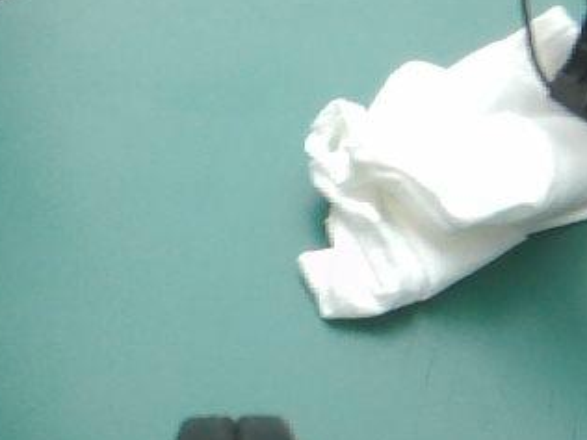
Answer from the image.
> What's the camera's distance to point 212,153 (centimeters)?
62.5 centimeters
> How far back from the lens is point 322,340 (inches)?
21.4 inches
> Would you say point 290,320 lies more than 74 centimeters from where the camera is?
no
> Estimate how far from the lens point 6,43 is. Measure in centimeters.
68.9 centimeters
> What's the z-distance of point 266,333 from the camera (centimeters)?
54.6 centimeters
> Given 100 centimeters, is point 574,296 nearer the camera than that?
yes
